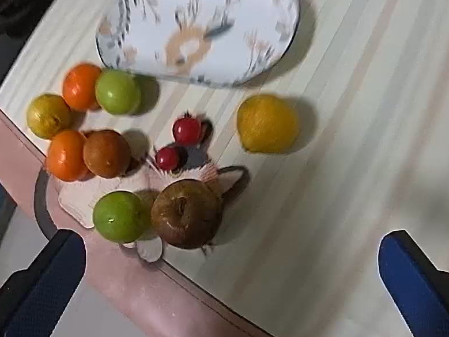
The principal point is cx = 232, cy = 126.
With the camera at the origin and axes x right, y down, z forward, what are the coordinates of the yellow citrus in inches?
(-9.2, -0.8, 16.5)
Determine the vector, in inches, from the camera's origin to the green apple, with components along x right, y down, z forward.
(-4.5, 3.4, 13.6)
